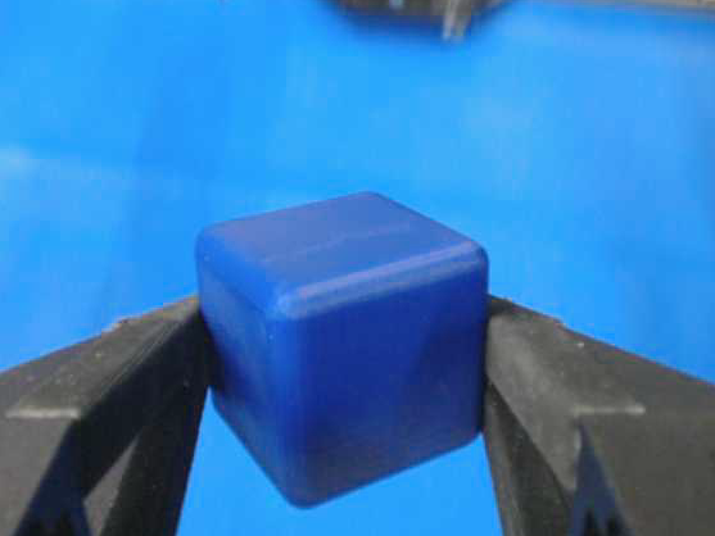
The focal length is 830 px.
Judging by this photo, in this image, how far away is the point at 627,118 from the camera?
0.576m

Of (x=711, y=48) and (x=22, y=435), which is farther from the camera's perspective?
(x=711, y=48)

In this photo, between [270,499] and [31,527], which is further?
[270,499]

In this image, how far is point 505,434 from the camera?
0.129m

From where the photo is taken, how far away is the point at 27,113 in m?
0.532

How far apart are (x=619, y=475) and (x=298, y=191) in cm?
44.9

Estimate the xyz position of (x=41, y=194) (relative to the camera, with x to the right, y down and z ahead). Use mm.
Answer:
(-190, -44, 498)

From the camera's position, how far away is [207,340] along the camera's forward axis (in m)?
0.145

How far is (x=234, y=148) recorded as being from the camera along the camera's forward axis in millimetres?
535

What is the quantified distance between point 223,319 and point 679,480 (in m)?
0.078

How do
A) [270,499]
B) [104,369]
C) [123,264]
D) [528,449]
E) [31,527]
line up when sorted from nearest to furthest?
1. [31,527]
2. [104,369]
3. [528,449]
4. [270,499]
5. [123,264]

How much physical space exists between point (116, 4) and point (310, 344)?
0.538 metres

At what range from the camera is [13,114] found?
0.530 m

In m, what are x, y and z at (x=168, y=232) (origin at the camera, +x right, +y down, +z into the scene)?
(-0.112, -0.021, 0.494)

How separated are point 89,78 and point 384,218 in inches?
18.25

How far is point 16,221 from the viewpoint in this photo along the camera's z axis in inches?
19.09

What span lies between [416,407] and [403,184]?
0.408 m

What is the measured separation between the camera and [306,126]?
551 millimetres

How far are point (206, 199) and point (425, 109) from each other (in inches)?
6.44

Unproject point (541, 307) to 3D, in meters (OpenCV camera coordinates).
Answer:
(0.108, 0.023, 0.494)

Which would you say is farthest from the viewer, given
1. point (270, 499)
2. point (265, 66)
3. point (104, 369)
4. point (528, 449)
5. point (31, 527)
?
point (265, 66)

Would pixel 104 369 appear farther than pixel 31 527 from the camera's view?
Yes

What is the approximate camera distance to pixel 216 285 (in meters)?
0.135
